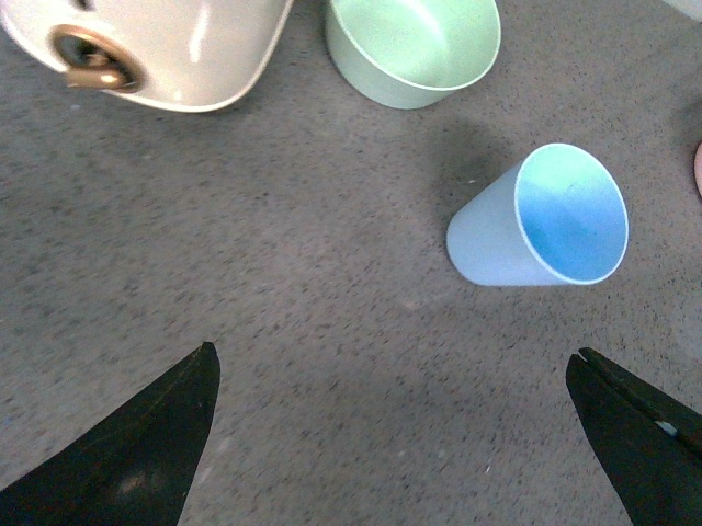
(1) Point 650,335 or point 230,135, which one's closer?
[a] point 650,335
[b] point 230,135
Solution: [b]
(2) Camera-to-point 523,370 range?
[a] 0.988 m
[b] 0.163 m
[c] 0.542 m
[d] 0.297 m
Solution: [d]
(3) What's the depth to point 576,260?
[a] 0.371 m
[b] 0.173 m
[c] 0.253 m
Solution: [c]
